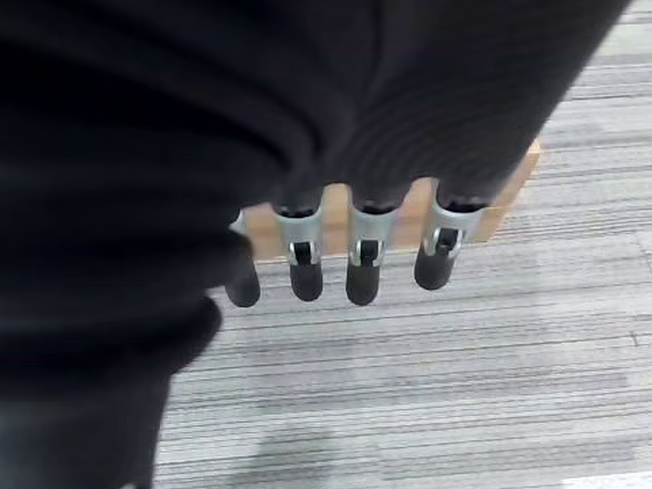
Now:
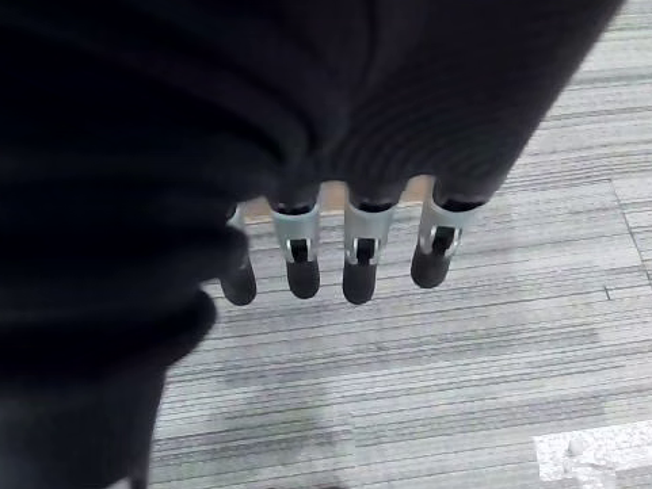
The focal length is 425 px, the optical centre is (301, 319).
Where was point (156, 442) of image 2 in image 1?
[179, 464]
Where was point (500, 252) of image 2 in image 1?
[526, 295]
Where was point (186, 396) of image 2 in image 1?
[214, 420]
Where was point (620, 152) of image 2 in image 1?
[642, 206]
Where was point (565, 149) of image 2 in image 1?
[589, 202]
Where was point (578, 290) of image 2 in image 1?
[605, 335]
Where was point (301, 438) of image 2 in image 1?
[327, 467]
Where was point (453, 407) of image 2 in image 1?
[480, 444]
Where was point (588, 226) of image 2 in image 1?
[613, 274]
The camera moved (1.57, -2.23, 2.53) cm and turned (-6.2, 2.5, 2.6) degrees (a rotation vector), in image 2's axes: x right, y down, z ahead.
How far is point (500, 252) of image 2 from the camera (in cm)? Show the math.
Match in image 1: (526, 295)
Lens distortion: small
Without the rotation = (526, 295) rotated by (6.2, -2.5, -2.6) degrees = (503, 240)
Disparity in y = 240 − 252 = -12 px
Pixels from centre = 240 − 319 = -79 px
Depth = (focal length × move down − pixels from centre × move ahead) / disparity = (425 × (-2.23) − (-79) × 2.53) / (-12) = (-947.75 − (-199.87)) / (-12) = -747.88 / (-12) = 62.3 cm
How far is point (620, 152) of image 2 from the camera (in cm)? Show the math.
Match in image 1: (642, 206)
Lens distortion: small
Without the rotation = (642, 206) rotated by (6.2, -2.5, -2.6) degrees = (618, 145)
Disparity in y = 145 − 152 = -7 px, too small to triangulate
Depth by eye ≈ 65.5 cm
